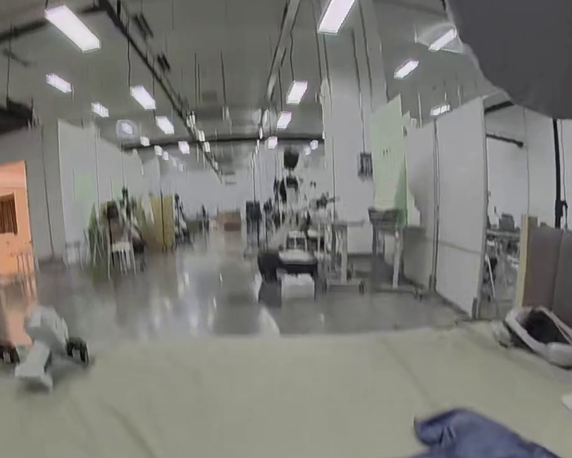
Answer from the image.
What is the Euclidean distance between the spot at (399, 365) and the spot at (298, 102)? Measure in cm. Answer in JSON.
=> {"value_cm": 740.6}
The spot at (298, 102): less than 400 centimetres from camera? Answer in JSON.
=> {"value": false}
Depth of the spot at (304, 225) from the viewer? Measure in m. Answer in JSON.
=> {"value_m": 4.449}
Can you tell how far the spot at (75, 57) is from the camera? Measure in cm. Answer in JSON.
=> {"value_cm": 586.1}
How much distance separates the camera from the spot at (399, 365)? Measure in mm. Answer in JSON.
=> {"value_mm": 829}
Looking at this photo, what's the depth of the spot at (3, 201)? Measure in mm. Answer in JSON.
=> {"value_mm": 5779}
